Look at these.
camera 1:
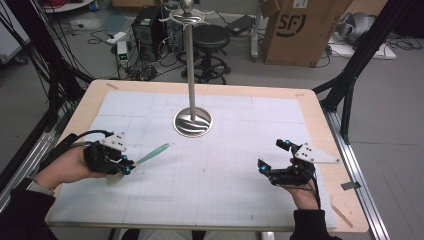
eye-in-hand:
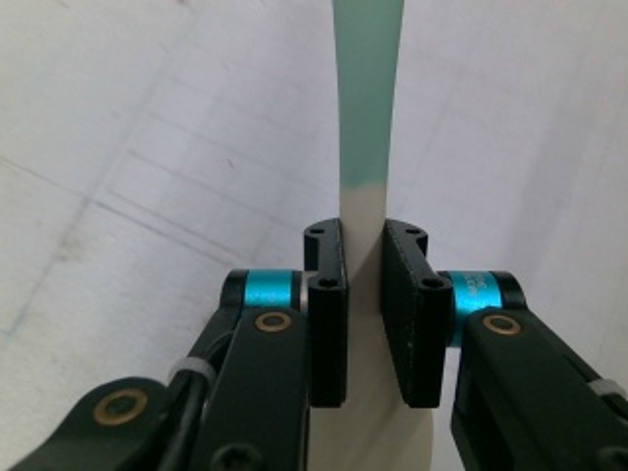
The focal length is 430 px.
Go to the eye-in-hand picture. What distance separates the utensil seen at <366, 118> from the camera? 86mm
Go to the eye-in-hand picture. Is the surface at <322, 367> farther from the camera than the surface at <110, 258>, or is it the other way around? the surface at <110, 258>
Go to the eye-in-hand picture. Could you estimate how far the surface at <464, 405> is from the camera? 72mm
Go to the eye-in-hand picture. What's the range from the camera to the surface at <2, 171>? 189mm
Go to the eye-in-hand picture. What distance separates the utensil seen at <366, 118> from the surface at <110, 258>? 139mm
